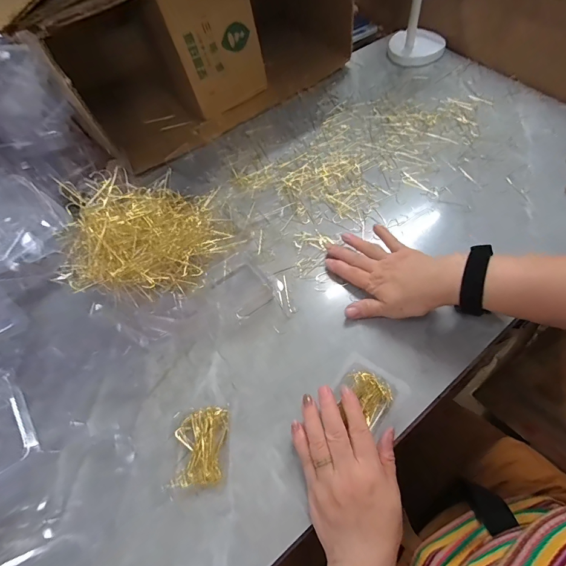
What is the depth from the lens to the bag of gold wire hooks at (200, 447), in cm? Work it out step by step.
Opposite edges: (204, 407), (198, 488)
Actual size across the view ≈ 8.1 cm
Size in the image = sqrt((204 - 198)^2 + (488 - 407)^2) = 81 px
Focal length ≈ 350 px
Distance = focal length * actual size / size in the image = 350 * 8.1 / 81 = 35.0 cm
